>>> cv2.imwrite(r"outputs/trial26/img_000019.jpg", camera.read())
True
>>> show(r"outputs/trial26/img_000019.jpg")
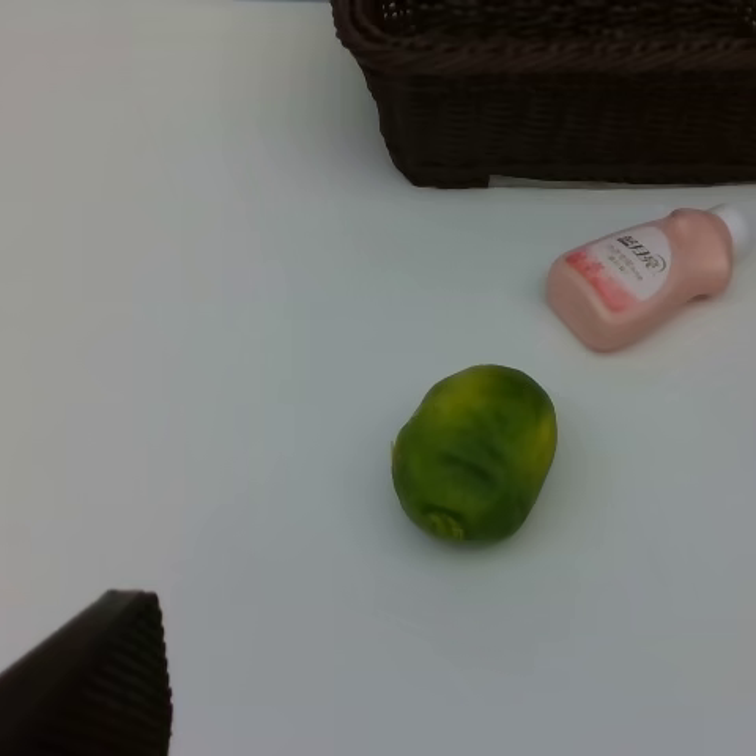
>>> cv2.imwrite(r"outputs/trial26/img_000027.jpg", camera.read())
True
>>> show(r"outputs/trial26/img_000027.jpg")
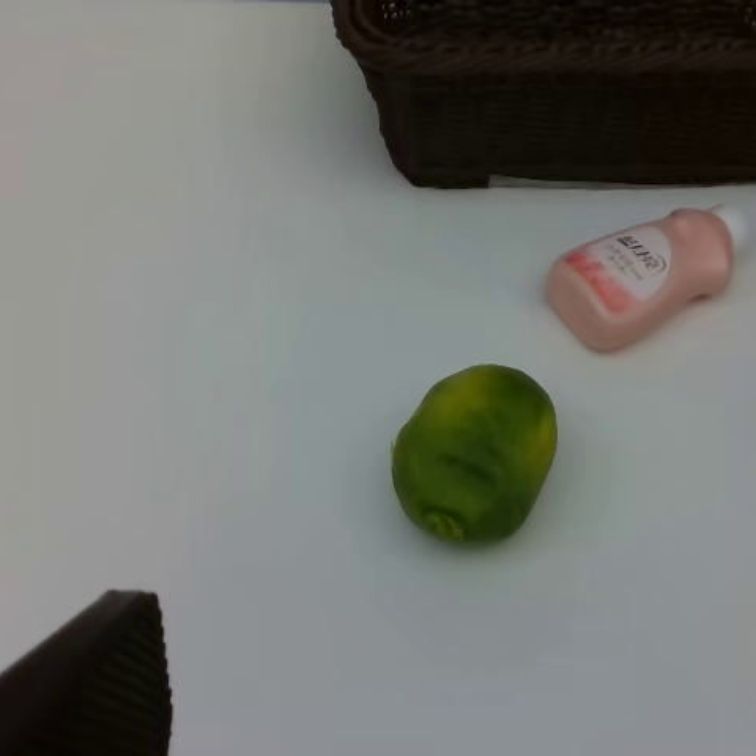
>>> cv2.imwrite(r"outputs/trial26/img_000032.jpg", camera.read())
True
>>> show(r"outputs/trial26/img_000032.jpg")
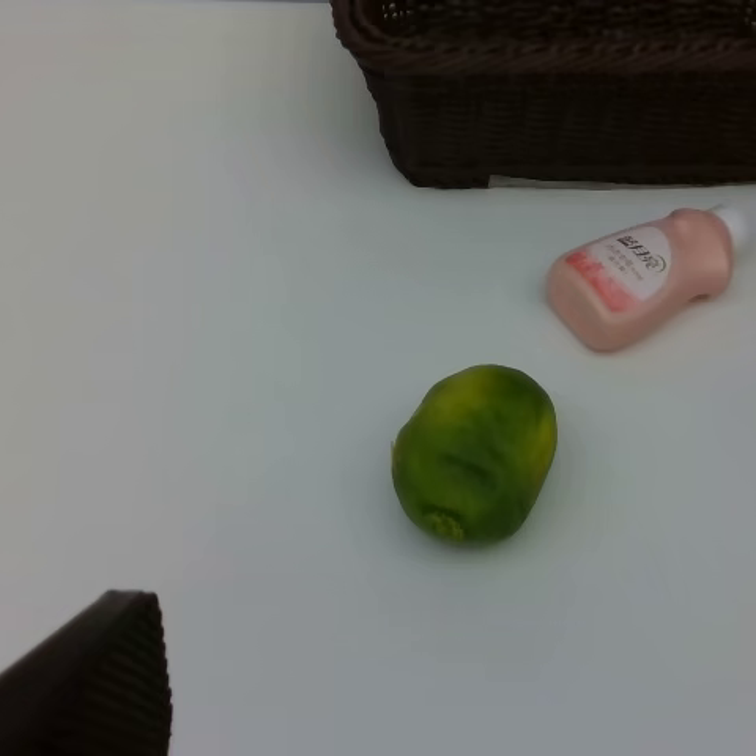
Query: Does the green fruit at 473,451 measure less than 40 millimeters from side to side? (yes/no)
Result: No.
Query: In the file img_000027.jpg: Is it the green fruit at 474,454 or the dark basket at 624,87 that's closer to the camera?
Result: Looks like the green fruit.
